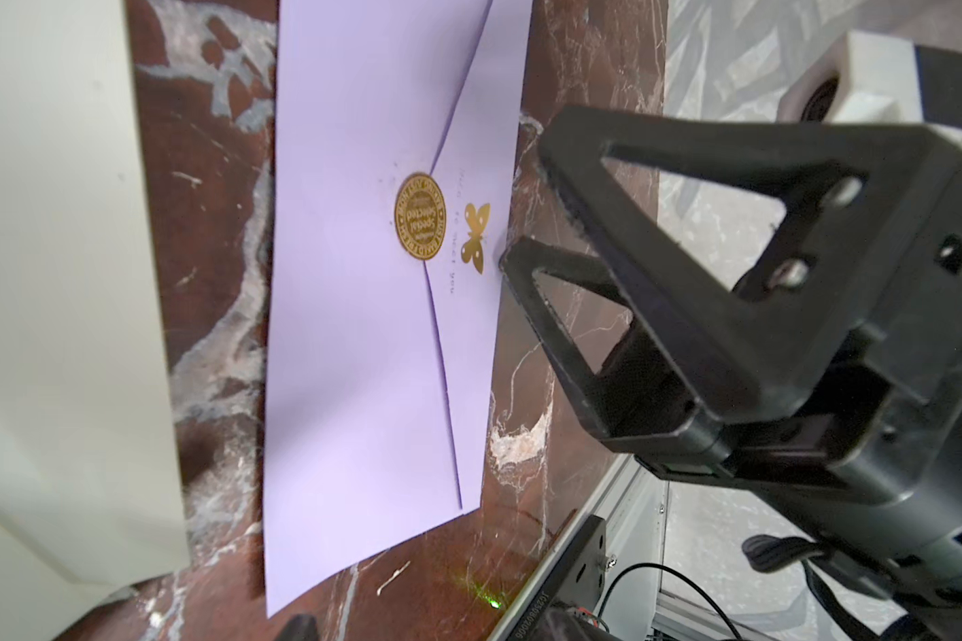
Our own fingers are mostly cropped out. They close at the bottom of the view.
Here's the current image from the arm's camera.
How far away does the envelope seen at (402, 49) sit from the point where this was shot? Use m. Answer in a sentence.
The depth is 0.139m.
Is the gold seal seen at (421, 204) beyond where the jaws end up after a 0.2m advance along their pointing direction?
No.
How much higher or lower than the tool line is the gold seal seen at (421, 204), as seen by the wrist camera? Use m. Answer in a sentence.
You need 0.067m up.
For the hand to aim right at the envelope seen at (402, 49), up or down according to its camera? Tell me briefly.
Up, toward the envelope seen at (402, 49).
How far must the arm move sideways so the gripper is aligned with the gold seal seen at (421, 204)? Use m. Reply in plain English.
Roughly 0.003m to the left for the gold seal seen at (421, 204).
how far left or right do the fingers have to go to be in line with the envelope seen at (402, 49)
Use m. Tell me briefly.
About 0.008m to the left, I think.
